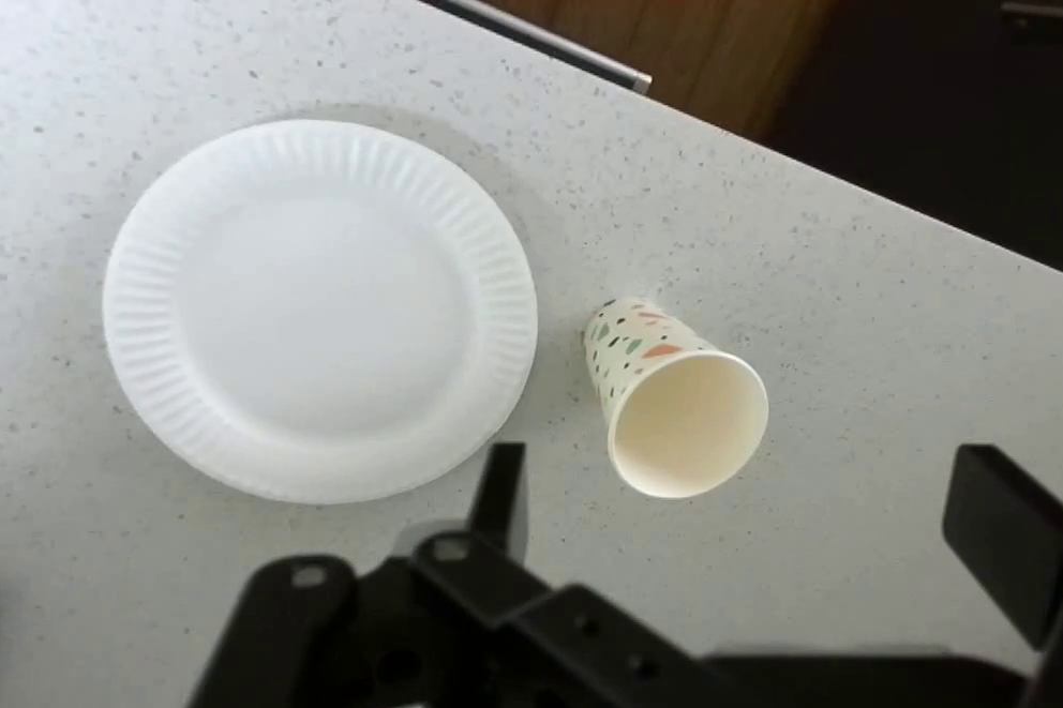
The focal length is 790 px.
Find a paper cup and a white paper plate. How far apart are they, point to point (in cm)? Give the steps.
Paper cup: at (690, 424), depth ≈ 42.6 cm
White paper plate: at (324, 311), depth ≈ 42.3 cm
Difference in the image plane ≈ 20.7 cm
Depth difference = 42.6 − 42.3 = 0.3 cm
Total distance = √(difference in the image plane² + depth difference²) = √(20.7² + 0.3²) = 20.7 cm
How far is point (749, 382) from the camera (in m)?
0.396
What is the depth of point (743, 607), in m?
0.634
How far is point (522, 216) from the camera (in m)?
0.429
